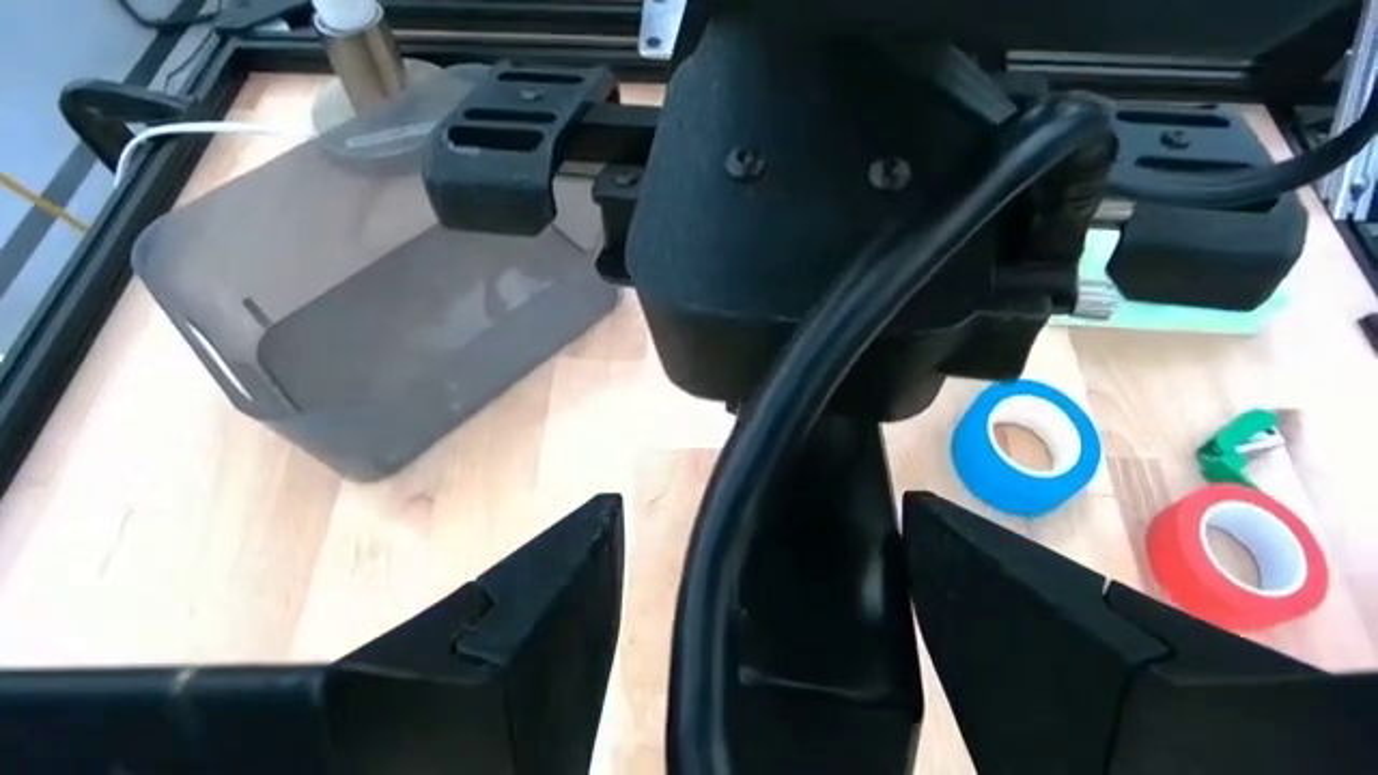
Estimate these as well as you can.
Does moving the red tape roll at pixel (1241,606) a short way to the left in the image take it farther from the blue tape roll at pixel (1025,491)?
(A) yes
(B) no
(B) no
If you nudge a selection box from the red tape roll at pixel (1241,606) to the blue tape roll at pixel (1025,491) on this image using arrow keys, do you press left or right?
(A) left
(B) right
(A) left
